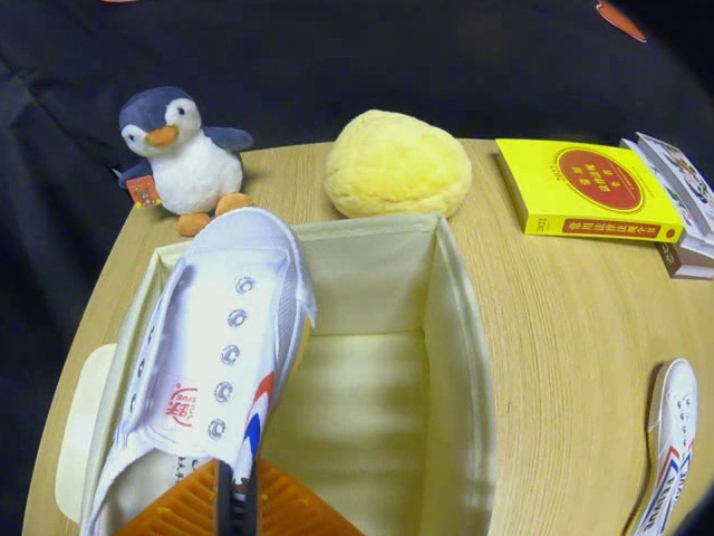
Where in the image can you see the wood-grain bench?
(571, 365)

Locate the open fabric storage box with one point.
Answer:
[461,344]

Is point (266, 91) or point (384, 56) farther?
point (266, 91)

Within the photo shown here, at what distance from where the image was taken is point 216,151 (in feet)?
1.375

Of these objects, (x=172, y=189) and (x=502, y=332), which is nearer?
(x=502, y=332)

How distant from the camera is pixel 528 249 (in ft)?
1.370

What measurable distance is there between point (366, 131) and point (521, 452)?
1.293 ft

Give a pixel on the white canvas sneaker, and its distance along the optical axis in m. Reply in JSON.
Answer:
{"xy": [214, 365], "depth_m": 0.142}

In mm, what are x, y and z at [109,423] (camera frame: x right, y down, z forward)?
(-127, 96, 145)

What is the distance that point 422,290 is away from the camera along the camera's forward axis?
0.270 meters

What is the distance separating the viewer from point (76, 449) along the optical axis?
278mm

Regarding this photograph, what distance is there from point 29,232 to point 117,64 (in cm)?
48.1

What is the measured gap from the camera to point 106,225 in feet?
2.435

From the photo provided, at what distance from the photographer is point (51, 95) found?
0.504 metres

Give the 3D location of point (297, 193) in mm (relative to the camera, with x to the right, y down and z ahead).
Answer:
(-79, -121, 508)

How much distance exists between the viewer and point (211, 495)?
0.090m

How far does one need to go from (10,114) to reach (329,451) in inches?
35.62

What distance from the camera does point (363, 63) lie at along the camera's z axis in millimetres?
537

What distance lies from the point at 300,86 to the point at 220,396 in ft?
2.078

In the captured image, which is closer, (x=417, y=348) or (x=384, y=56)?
(x=417, y=348)
